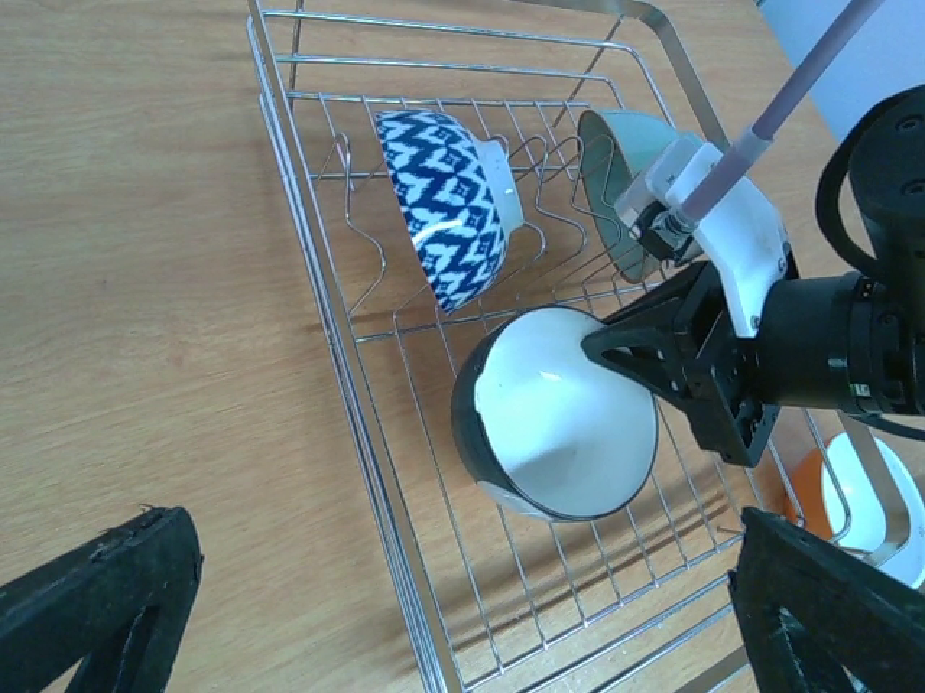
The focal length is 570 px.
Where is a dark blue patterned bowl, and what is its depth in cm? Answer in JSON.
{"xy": [451, 176], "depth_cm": 26.5}
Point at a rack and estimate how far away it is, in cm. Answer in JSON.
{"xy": [596, 602], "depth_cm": 35.6}
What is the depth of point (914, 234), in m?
0.149
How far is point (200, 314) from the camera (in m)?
0.317
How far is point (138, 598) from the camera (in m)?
0.077
